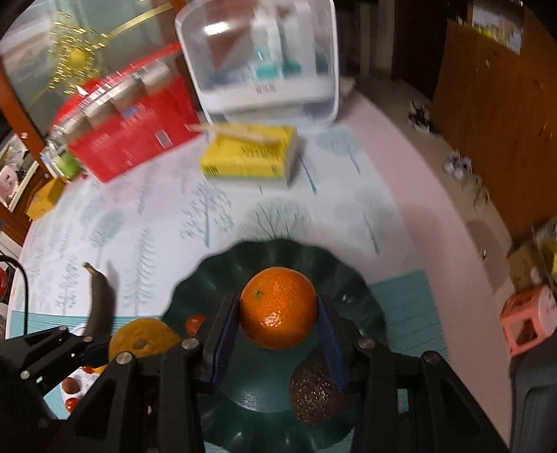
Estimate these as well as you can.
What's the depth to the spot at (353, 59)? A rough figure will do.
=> Maybe 89 in.
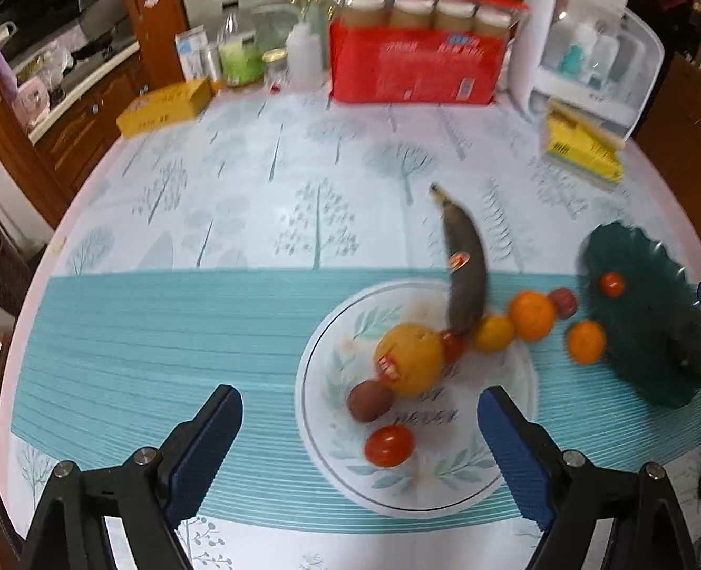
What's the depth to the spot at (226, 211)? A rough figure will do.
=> Maybe 14 in.
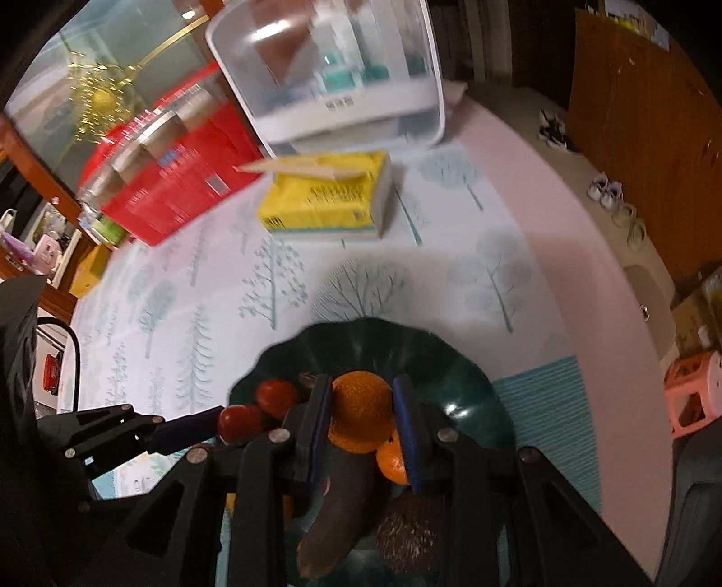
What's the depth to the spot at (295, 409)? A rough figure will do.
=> Maybe 4 in.
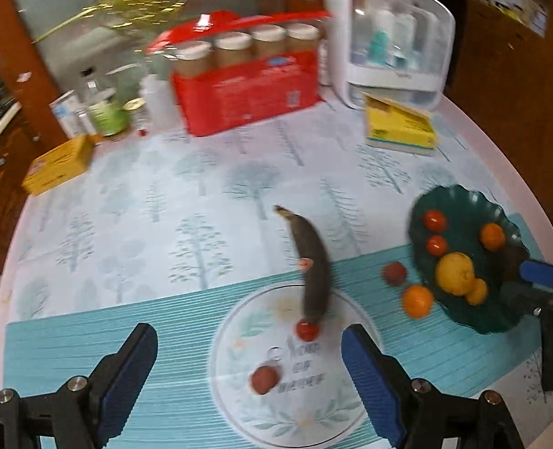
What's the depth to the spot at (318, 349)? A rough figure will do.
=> Maybe 11 in.
